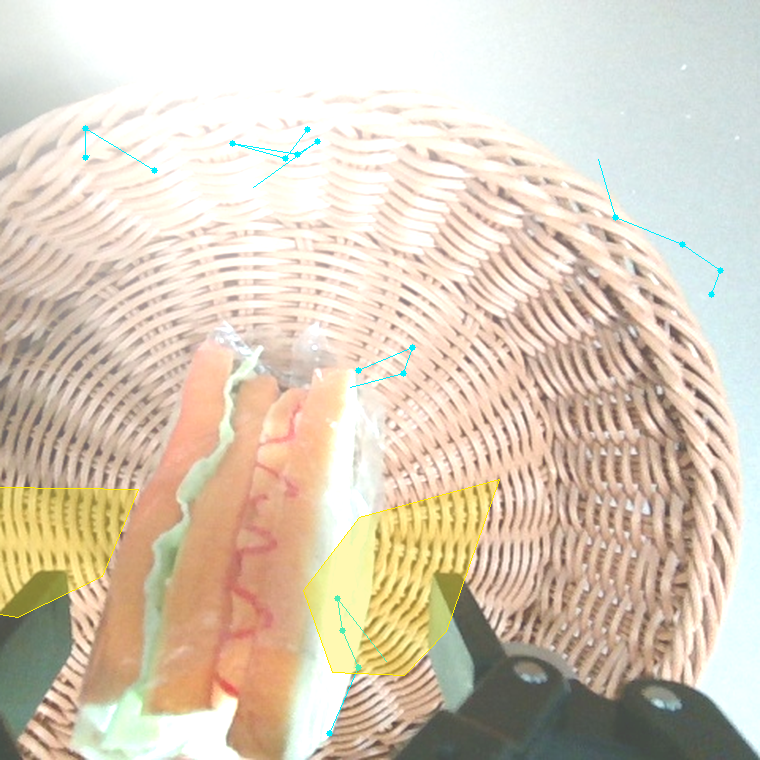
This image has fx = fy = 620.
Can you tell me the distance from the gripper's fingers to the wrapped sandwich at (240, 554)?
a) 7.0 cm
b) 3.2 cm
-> b) 3.2 cm
